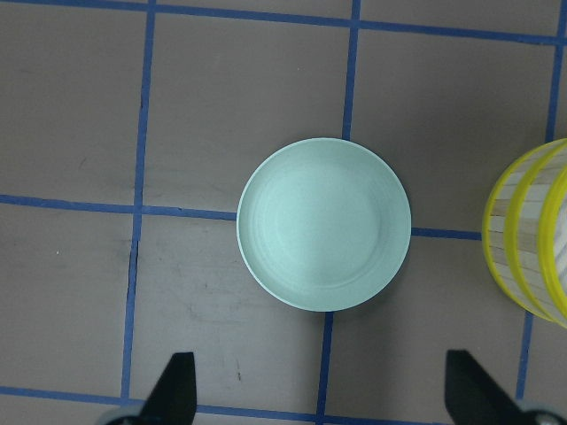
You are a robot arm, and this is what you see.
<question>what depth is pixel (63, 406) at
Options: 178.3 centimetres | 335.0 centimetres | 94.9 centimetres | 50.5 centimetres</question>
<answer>50.5 centimetres</answer>
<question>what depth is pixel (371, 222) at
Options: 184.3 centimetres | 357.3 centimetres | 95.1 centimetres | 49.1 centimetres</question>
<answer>49.1 centimetres</answer>
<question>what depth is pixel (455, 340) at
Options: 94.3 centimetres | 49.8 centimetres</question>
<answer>49.8 centimetres</answer>
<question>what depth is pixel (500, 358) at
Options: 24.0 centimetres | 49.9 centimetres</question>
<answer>49.9 centimetres</answer>
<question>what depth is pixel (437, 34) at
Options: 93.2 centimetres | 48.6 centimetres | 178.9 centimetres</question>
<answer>48.6 centimetres</answer>
